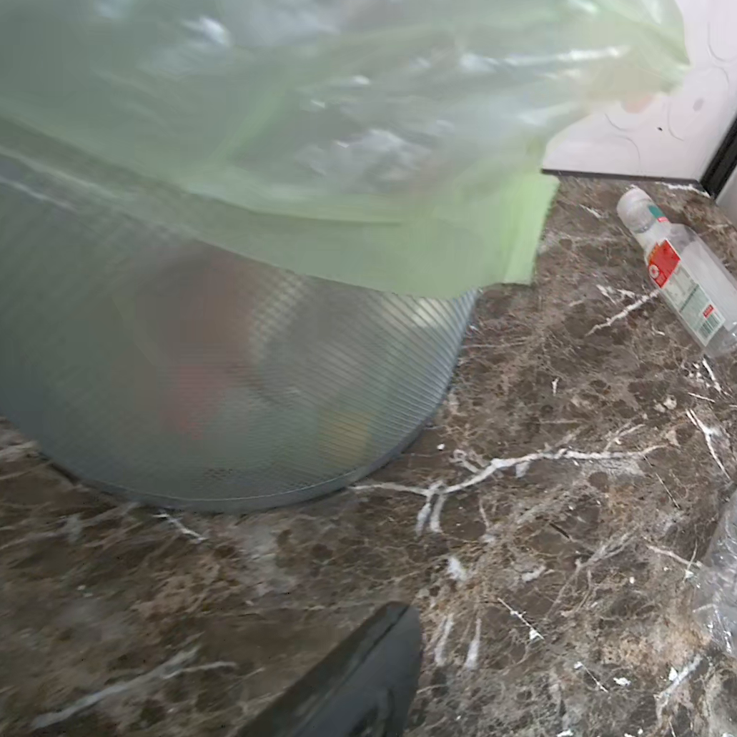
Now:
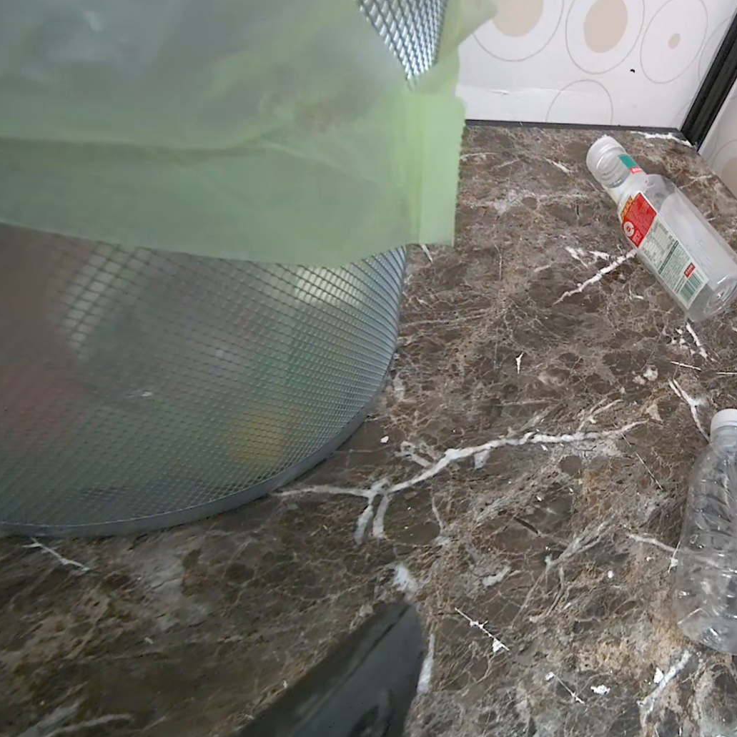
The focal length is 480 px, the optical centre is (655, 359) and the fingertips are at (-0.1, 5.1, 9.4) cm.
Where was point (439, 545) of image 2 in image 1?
[486, 542]
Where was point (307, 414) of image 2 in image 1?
[390, 419]
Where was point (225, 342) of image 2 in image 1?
[349, 356]
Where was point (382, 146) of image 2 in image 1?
[493, 211]
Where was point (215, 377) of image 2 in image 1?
[333, 384]
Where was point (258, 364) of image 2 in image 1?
[366, 376]
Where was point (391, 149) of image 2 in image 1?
[498, 214]
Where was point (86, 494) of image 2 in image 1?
[209, 474]
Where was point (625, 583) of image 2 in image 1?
[644, 589]
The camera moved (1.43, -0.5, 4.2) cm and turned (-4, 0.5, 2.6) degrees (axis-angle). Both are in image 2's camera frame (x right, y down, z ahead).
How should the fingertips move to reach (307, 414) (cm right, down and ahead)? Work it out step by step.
In image 1: (390, 419)
Lens distortion: small
Corrected for the turn = (390, 419) rotated by (4, -0.5, -2.6) degrees = (389, 397)
Shift in x = 389 - 307 = 82 px
Pixels from centre = 389 - 655 = -266 px
Depth = (focal length * move right - pixels from centre * move ahead) / shift = (480 * 1.43 - (-266) * 4.2) / 82 = (686.4 - (-1117.2)) / 82 = 1803.6 / 82 = 22.0 cm
Right of the camera = (x - centre x) * depth / focal length = (307 - 655) * 22.0 / 480 = -15.9 cm
Down from the camera = (y - centre y) * depth / focal length = (414 - 359) * 22.0 / 480 = 2.5 cm
Offset = (right, down, depth) - fingertips = (-15.9, 2.5, 22.0) - (-0.1, 5.1, 9.4) = (-15.8, -2.6, 12.6) cm
Between the fingers? no
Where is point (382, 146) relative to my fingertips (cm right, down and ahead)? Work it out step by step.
In image 1: (493, 211)
Lens distortion: small
Corrected for the turn = (493, 211) rotated by (4, -0.5, -2.6) degrees = (477, 181)
Shift in x = 477 - 382 = 95 px
Pixels from centre = 477 - 655 = -178 px
Depth = (focal length * move right - pixels from centre * move ahead) / shift = (480 * 1.43 - (-178) * 4.2) / 95 = (686.4 - (-747.6)) / 95 = 1434 / 95 = 15.1 cm
Right of the camera ≈ -8.6 cm
Down from the camera ≈ -6.3 cm
Offset = (right, down, depth) - fingertips = (-8.6, -6.3, 15.1) - (-0.1, 5.1, 9.4) = (-8.5, -11.4, 5.7) cm
Between the fingers? no
